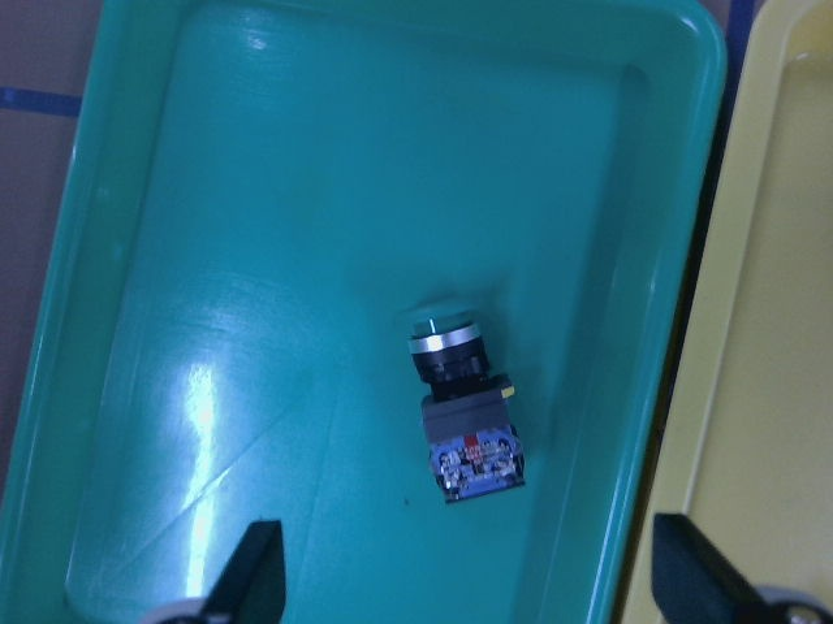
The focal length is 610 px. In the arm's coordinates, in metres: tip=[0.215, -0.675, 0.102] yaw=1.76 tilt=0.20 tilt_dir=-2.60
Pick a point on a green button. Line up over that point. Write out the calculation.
Green button: at (461, 403)
Going straight down, the gripper lands at: (464, 477)
Error right in the picture ≈ -0.001 m
Error up in the picture ≈ 0.029 m
Picture right, in the arm's axes = (cos(yaw), sin(yaw)) = (cos(1.76), sin(1.76)) = (-0.188, 0.982)
Picture up, in the arm's axes = (-sin(yaw), cos(yaw)) = (-0.982, -0.188)
Move = error right * picture right + error up * picture up = -0.001 * (-0.188, 0.982) + 0.029 * (-0.982, -0.188) = (-0.028, -0.006) m
New position = tip + move = (0.215, -0.675) + (-0.028, -0.006) = (0.187, -0.681) m
Distance to move = sqrt((-0.028)^2 + (-0.006)^2) = 0.029 m
Lined up before the move (within 0.02 m)? 0.029 >= 0.02, so no
